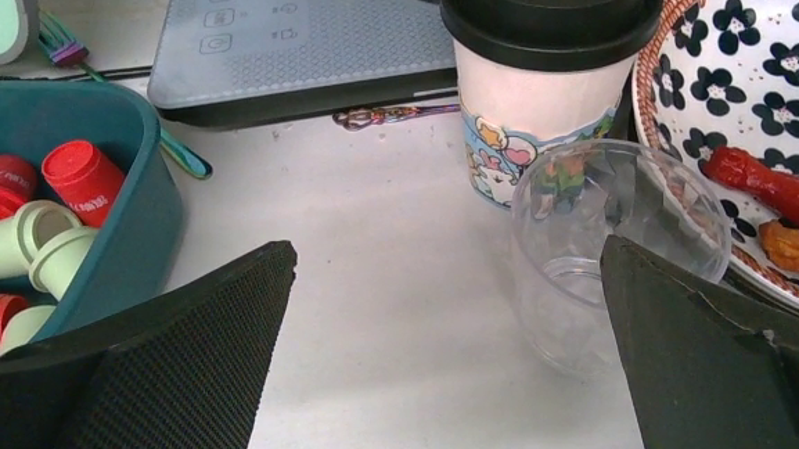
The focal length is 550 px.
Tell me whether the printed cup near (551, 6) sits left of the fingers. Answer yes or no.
no
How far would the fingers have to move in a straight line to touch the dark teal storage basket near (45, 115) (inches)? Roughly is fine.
about 9 inches
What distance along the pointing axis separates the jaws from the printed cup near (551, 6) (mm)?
about 89 millimetres
